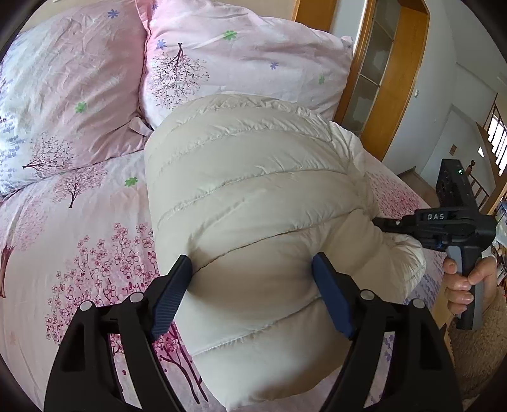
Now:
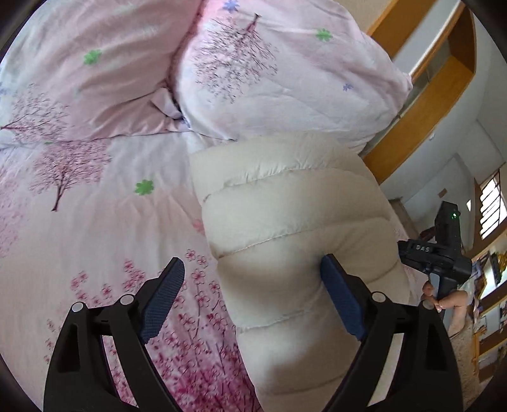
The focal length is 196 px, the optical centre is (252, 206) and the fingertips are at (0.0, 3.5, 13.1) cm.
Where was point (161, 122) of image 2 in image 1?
[140, 141]
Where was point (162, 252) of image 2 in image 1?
[140, 214]
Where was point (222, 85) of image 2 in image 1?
[174, 100]
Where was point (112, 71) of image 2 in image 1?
[97, 113]
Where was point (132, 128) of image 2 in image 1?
[120, 149]
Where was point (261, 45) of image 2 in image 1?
[191, 63]
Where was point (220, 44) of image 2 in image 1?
[163, 74]
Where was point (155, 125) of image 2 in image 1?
[136, 144]
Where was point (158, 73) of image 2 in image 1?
[129, 107]
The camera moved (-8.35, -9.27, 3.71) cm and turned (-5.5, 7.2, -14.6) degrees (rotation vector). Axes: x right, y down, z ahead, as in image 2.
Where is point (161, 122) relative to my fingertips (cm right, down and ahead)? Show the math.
In image 1: (140, 141)
Lens distortion: too large to triangulate
Depth ~ 24.6 cm
Right of the camera ~ -13.4 cm
Down from the camera ~ -12.4 cm
From the fingertips = (right, down, depth) - fingertips = (-13.4, -12.4, 24.6) - (0.0, 3.5, 13.1) = (-13.4, -15.9, 11.5) cm
Between the fingers? no
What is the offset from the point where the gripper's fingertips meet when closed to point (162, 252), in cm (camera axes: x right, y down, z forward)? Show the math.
In image 1: (140, 214)
Lens distortion: too large to triangulate
Depth ~ 16.7 cm
Right of the camera ~ -8.5 cm
Down from the camera ~ 4.3 cm
From the fingertips = (right, down, depth) - fingertips = (-8.5, 4.3, 16.7) - (0.0, 3.5, 13.1) = (-8.5, 0.8, 3.6) cm
Between the fingers? no
